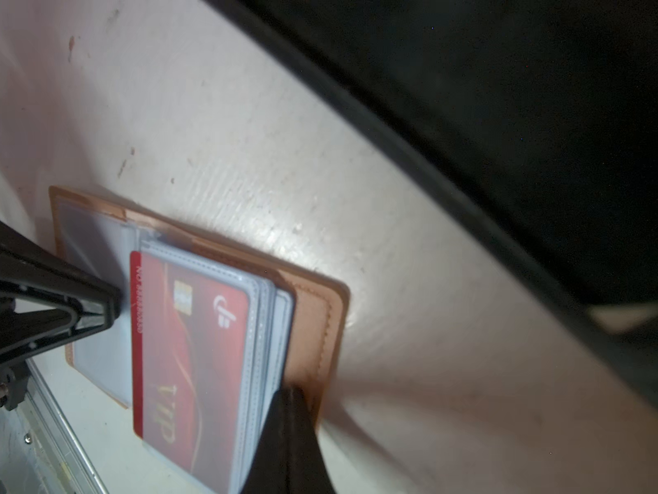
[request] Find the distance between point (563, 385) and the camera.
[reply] The depth is 6.9 cm.
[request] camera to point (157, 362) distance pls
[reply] The camera is 10.3 cm from point (157, 362).
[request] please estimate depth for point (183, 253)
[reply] Roughly 9.2 cm.
